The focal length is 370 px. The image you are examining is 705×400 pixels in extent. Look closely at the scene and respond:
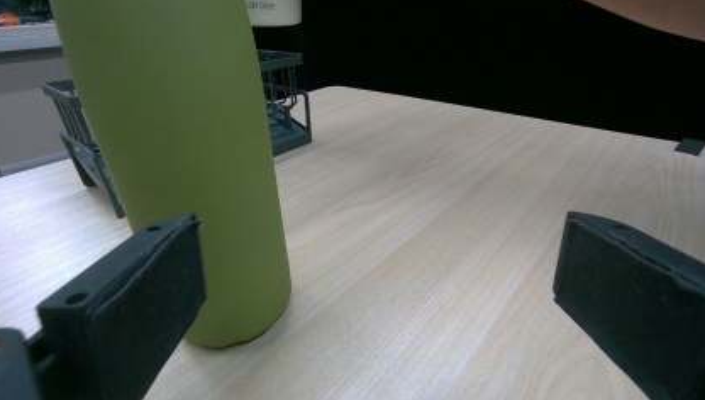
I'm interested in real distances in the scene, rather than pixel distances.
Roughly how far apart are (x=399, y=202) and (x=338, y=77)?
0.92 m

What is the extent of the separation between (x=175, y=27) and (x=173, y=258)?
8.5 centimetres

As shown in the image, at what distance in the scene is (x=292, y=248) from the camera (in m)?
0.27

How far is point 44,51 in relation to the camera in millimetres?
1235

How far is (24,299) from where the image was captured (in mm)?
228

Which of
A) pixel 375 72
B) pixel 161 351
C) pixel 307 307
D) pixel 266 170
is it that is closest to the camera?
pixel 161 351

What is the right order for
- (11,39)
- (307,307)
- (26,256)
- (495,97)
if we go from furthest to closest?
1. (11,39)
2. (495,97)
3. (26,256)
4. (307,307)

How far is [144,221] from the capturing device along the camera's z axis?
0.15 metres

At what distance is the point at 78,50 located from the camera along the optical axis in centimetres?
12.2

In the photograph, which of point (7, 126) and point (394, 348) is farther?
point (7, 126)

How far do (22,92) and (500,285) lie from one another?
1.62 metres

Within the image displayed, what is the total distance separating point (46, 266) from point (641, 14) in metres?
0.46

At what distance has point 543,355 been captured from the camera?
0.18 m

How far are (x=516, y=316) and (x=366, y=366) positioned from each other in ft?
0.29

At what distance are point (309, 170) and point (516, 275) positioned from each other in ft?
0.74

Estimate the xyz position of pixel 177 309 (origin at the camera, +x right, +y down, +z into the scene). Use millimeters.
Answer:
(-38, 23, 79)

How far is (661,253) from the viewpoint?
0.07m

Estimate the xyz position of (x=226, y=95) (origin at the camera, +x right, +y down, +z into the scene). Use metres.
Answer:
(-0.048, -0.040, 0.139)

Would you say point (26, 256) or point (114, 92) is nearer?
point (114, 92)

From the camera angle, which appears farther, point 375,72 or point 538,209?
point 375,72

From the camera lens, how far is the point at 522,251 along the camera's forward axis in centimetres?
25.3

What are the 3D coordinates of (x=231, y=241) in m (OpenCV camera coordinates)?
(-0.053, 0.018, 0.162)

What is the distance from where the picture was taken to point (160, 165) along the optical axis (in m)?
0.14
